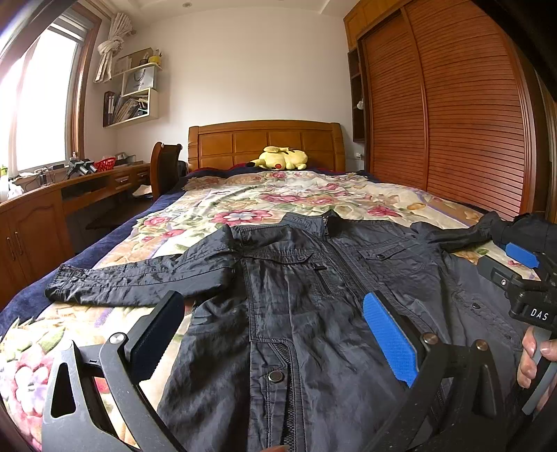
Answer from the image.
- point (110, 245)-point (105, 152) closer to camera: Point (110, 245)
- camera-to-point (146, 77) distance: 1.29 m
- lens-to-point (115, 324) distance: 0.23 m
- line length point (105, 152) to point (329, 80): 2.26 m
- point (329, 80) camera distance: 1.65 m
- measured depth of point (386, 128): 1.28 m
- Euclidean distance point (110, 245) to point (277, 88): 1.88 m
- point (277, 88) camera distance: 1.66 m
